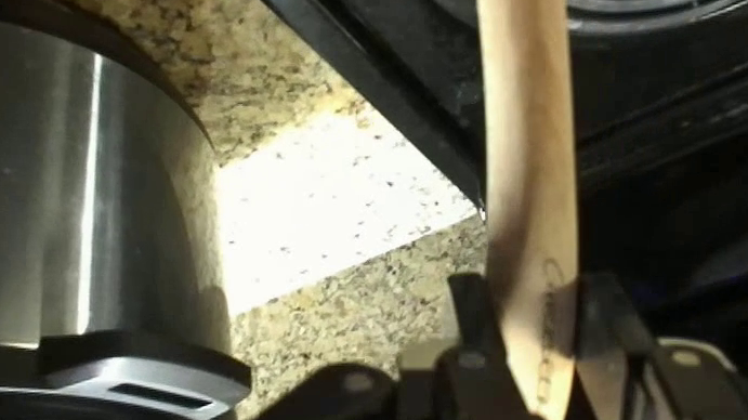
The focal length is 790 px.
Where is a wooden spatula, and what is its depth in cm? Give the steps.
Position in the image: (541, 257)
Edges: (486, 148), (573, 144)
Size in pixels = √((573 − 486)² + (148 − 144)²) = 87 px
Physical size ≈ 1.7 cm
Depth = focal length × physical size / size in pixels = 790 × 1.7 / 87 = 15.4 cm
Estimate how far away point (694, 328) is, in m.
0.381
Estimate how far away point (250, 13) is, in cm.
37.8
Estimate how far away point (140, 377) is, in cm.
25.3
